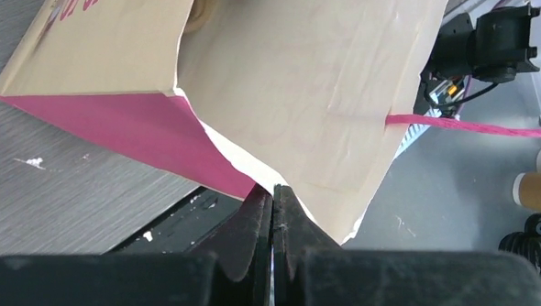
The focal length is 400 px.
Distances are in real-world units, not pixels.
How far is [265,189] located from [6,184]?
282 mm

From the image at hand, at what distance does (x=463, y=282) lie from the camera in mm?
33

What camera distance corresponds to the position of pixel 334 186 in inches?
7.53

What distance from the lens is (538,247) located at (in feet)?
2.31

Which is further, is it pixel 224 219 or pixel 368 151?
pixel 224 219

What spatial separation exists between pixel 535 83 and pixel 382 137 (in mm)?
749

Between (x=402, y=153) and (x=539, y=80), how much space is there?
43.3 cm

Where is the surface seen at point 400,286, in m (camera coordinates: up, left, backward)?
(-0.011, -0.011, -0.032)

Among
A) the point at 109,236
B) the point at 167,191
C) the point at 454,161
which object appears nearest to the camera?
the point at 109,236

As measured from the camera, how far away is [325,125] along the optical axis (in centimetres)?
21.2

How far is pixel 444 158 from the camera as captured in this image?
622 millimetres

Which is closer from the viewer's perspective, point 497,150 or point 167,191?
point 167,191

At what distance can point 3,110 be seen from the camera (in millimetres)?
313

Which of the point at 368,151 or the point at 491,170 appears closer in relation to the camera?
the point at 368,151

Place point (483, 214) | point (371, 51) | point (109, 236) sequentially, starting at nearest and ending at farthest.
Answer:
point (371, 51) < point (109, 236) < point (483, 214)

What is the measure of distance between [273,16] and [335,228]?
164 mm

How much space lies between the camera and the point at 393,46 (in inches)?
8.40

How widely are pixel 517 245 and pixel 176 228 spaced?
63.5 centimetres

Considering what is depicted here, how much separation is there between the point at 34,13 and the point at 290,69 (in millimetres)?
225

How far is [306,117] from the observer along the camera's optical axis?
0.721 feet

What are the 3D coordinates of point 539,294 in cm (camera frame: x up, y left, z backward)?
(-1.2, -2.2, -3.2)

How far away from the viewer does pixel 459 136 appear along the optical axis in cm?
64.0

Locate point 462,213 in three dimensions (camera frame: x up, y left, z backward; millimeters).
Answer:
(-102, -322, -658)
